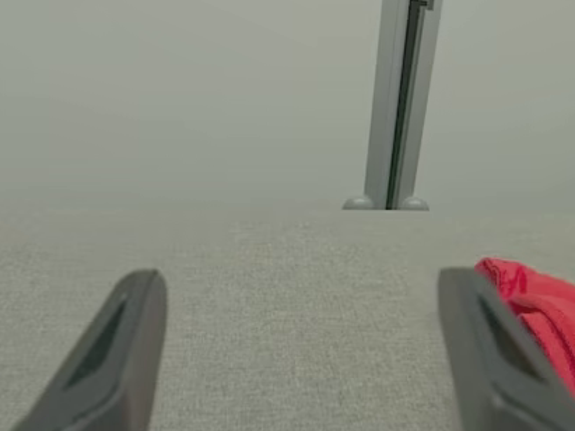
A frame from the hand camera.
**Question:** Please report the distance between the lens and the spot at (439,175). (Unit: centimeters)
**Answer:** 85.8

**Question:** Looking at this photo, would you say the spot at (175,76) is nearer to the camera than the spot at (416,238)? Reply YES or NO.
**Answer:** NO

**Question:** Nearer to camera: the spot at (308,217), or the spot at (121,123)?
**Answer:** spot at (308,217)

**Question:** 100 cm — is the spot at (309,94) closer than that to the camera? Reply YES or NO.
**Answer:** YES

**Question:** Estimate depth: the spot at (133,203). (Unit: centimeters)
**Answer:** 84.1

**Question:** Find the real distance, not the image one, between the spot at (439,175) and the spot at (416,238). (Unit: centimeters)
**Answer:** 42.1

